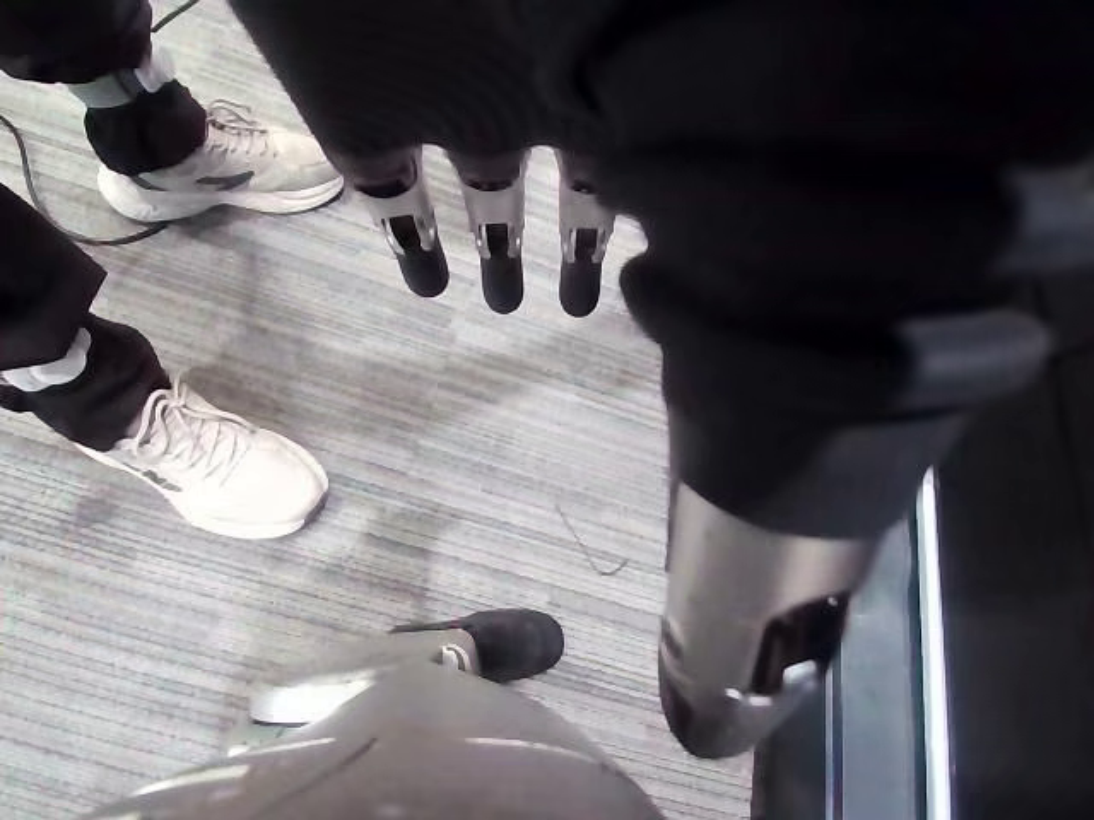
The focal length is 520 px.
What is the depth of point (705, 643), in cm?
8.8
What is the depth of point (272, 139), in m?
0.631
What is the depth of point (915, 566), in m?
0.510
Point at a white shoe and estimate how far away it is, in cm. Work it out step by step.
Pixel: (257, 166)
Edge pixels: (215, 101), (221, 203)
Span in pixels = √((221 - 215)² + (203 - 101)²) = 102 px
Actual span ≈ 11.6 cm
Distance = focal length · actual span / span in pixels = 520 · 11.6 / 102 = 59.1 cm
